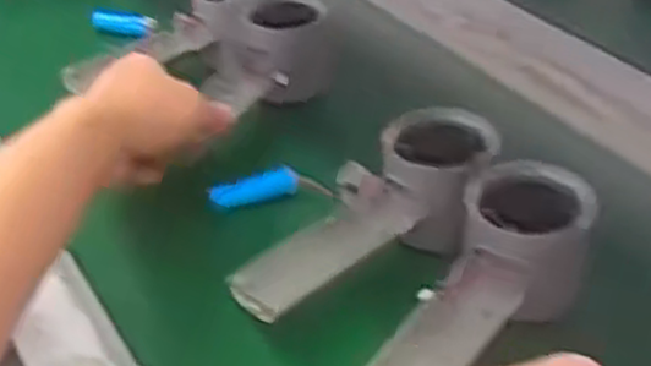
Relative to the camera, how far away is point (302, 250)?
1.547ft

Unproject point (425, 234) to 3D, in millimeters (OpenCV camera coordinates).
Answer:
(50, 26, 485)

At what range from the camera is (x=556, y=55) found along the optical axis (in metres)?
0.653

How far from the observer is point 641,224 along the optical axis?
0.539 m

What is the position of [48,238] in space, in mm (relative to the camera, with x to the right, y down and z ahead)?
(-112, 22, 373)

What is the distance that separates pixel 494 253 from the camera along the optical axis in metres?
0.447

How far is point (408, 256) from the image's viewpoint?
1.719 feet

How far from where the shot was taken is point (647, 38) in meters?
0.750

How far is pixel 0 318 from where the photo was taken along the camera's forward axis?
33.6 centimetres

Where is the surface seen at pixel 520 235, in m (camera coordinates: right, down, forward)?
(0.089, 0.025, 0.443)

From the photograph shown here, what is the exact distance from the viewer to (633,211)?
1.784 feet

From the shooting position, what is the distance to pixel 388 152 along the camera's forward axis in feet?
1.628
